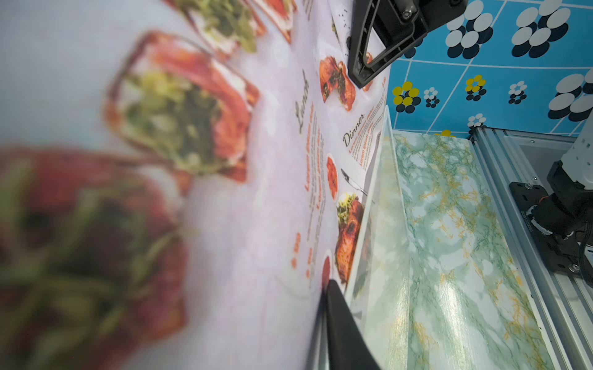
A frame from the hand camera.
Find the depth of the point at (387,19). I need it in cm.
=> 17 centimetres
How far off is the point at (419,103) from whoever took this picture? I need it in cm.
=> 64 centimetres
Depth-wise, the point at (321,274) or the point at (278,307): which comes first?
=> the point at (278,307)
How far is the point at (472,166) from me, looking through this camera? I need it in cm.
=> 55 centimetres
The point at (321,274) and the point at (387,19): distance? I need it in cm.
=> 19 centimetres
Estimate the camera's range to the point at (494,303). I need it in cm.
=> 35 centimetres
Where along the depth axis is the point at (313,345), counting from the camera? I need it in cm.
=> 7 centimetres
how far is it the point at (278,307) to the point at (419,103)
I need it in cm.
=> 73 centimetres
